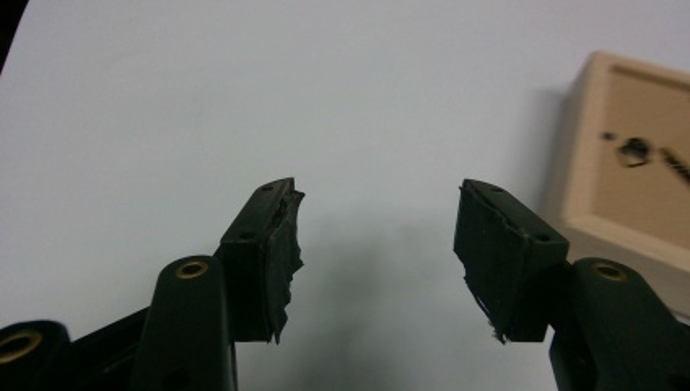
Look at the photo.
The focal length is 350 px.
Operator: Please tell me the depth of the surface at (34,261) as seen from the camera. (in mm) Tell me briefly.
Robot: Roughly 150 mm.
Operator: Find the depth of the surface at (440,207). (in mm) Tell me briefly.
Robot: About 165 mm from the camera.
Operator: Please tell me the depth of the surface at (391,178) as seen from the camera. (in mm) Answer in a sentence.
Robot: The surface at (391,178) sits about 175 mm away.
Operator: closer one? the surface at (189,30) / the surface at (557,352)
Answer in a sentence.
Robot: The surface at (557,352) is closer.
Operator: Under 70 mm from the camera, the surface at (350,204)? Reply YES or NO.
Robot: NO
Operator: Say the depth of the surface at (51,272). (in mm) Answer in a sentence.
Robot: The surface at (51,272) sits about 147 mm away.
